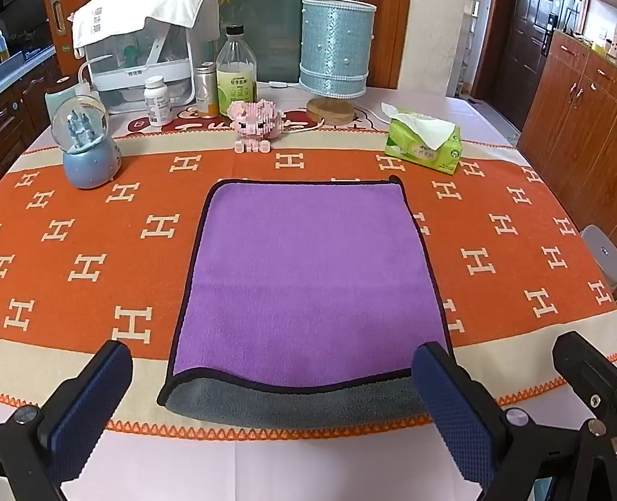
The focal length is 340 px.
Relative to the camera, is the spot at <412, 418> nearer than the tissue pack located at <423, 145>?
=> Yes
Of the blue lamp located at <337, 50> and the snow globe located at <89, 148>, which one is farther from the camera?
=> The blue lamp
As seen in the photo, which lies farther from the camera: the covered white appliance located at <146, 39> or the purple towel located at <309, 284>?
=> The covered white appliance
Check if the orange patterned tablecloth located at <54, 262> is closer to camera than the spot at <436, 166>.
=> Yes
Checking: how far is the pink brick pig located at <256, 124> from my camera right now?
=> About 51.2 centimeters
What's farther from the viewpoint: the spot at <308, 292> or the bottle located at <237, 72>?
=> The bottle located at <237, 72>
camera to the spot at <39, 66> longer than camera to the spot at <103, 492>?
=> Yes
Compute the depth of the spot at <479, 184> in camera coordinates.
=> About 54.5 centimeters
